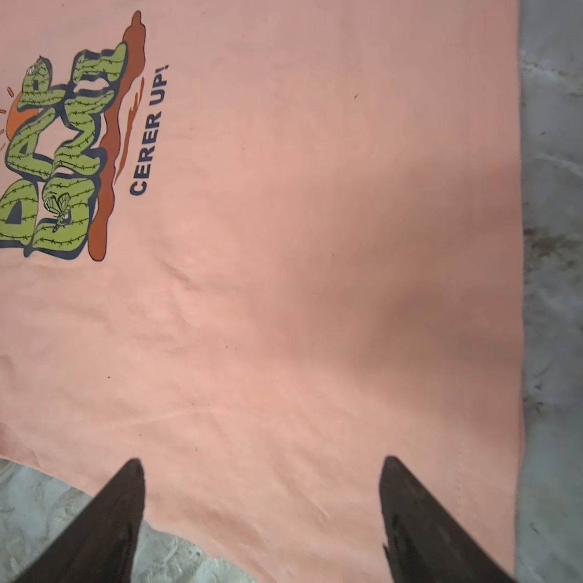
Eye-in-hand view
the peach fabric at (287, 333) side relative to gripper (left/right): right
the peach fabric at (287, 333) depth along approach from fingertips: 0.09 meters
